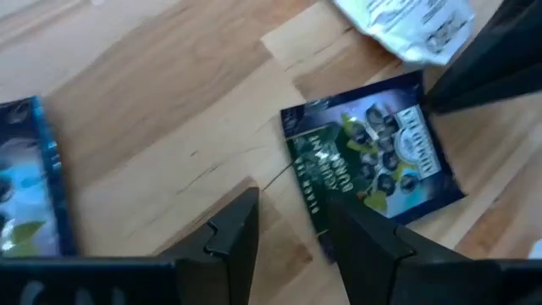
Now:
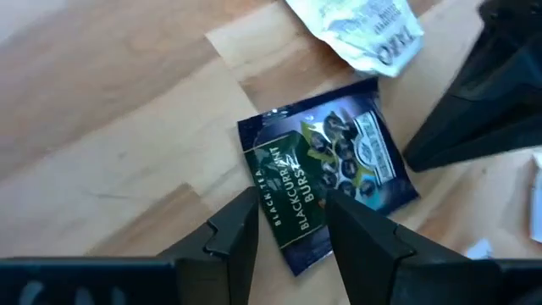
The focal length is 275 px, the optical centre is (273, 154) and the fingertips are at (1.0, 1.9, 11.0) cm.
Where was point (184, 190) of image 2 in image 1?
[247, 182]
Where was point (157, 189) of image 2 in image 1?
[225, 183]
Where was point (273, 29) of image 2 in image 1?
[322, 28]
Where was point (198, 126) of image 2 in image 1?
[257, 125]
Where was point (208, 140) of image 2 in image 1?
[267, 136]
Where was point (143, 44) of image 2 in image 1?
[205, 53]
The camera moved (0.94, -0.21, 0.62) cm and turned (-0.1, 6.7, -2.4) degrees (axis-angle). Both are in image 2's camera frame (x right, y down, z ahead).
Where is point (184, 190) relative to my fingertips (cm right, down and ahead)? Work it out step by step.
Match in image 1: (247, 182)
Lens distortion: small
Corrected for the turn = (247, 182) rotated by (0.1, -6.7, 2.4) degrees = (213, 180)
Disparity in x = 213 - 184 = 29 px
Pixels from centre = 213 - 273 = -60 px
Depth = (focal length * move right - pixels from centre * move ahead) / disparity = (275 * 0.94 - (-60) * 0.62) / 29 = (258.5 - (-37.2)) / 29 = 295.7 / 29 = 10.2 cm
Right of the camera = (x - centre x) * depth / focal length = (184 - 273) * 10.2 / 275 = -3.3 cm
Down from the camera = (y - centre y) * depth / focal length = (190 - 154) * 10.2 / 275 = 1.3 cm
Offset = (right, down, depth) - fingertips = (-3.3, 1.3, 10.2) - (1.0, 1.9, 11.0) = (-4.3, -0.6, -0.8) cm
Between the fingers? maybe
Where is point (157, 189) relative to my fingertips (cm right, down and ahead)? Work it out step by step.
Match in image 1: (225, 183)
Lens distortion: small
Corrected for the turn = (225, 183) rotated by (0.1, -6.7, 2.4) degrees = (190, 181)
Disparity in x = 190 - 157 = 33 px
Pixels from centre = 190 - 273 = -83 px
Depth = (focal length * move right - pixels from centre * move ahead) / disparity = (275 * 0.94 - (-83) * 0.62) / 33 = (258.5 - (-51.46)) / 33 = 309.96 / 33 = 9.4 cm
Right of the camera = (x - centre x) * depth / focal length = (157 - 273) * 9.4 / 275 = -4.0 cm
Down from the camera = (y - centre y) * depth / focal length = (189 - 154) * 9.4 / 275 = 1.2 cm
Offset = (right, down, depth) - fingertips = (-4.0, 1.2, 9.4) - (1.0, 1.9, 11.0) = (-5.0, -0.7, -1.6) cm
Between the fingers? maybe
